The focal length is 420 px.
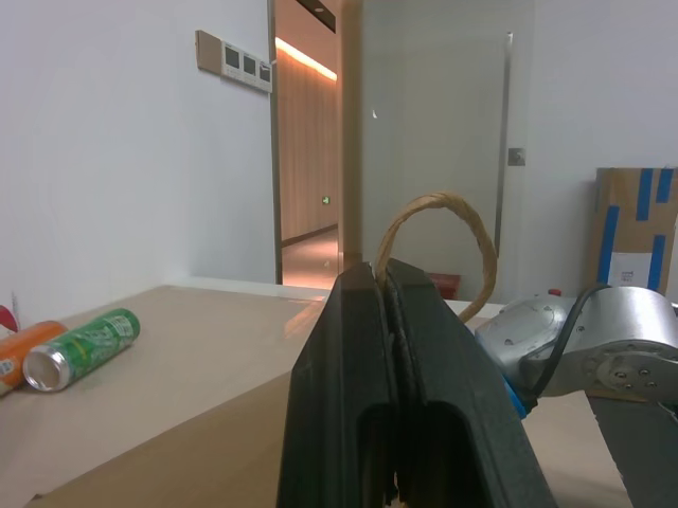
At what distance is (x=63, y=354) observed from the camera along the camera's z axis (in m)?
0.46

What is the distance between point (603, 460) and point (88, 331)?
1.837 ft

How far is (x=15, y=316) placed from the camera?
2.043 feet

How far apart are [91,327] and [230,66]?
2.657 ft

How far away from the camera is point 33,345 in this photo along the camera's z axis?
484 millimetres

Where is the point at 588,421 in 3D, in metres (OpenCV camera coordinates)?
(0.240, 0.163, 0.395)

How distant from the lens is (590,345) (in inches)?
9.81

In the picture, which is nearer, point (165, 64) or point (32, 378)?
point (32, 378)

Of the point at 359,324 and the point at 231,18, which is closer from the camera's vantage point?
the point at 359,324

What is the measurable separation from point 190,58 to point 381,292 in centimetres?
103.4

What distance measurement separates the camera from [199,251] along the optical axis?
1.02 meters

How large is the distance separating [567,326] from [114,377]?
489 millimetres

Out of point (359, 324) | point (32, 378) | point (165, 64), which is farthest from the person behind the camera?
point (165, 64)

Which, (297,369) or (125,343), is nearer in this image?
(297,369)

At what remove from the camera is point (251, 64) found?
3.848ft

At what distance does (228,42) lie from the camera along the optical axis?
1067 mm

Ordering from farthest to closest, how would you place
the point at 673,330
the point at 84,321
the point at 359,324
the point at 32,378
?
the point at 84,321
the point at 32,378
the point at 673,330
the point at 359,324

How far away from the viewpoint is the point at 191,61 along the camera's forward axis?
0.95 metres

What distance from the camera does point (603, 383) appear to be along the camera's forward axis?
25.6cm

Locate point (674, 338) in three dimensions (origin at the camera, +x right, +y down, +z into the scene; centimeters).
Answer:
(19.4, 4.9, 23.7)

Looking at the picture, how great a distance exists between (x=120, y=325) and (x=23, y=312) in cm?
21.0

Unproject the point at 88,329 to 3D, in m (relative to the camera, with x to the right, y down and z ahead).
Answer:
(-0.312, 0.096, 0.515)

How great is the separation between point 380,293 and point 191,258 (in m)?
0.98
